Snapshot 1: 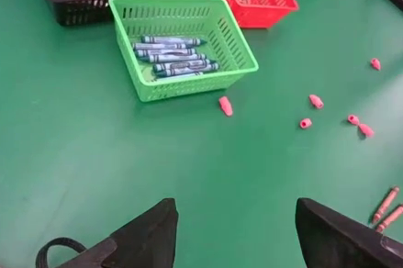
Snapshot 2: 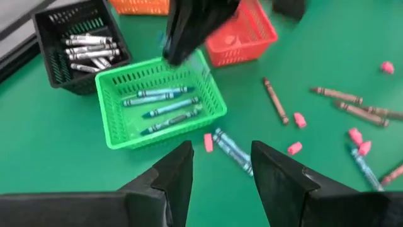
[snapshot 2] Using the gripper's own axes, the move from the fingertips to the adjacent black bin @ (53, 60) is 0.233 m to the left, 0.030 m up and 0.212 m forward.
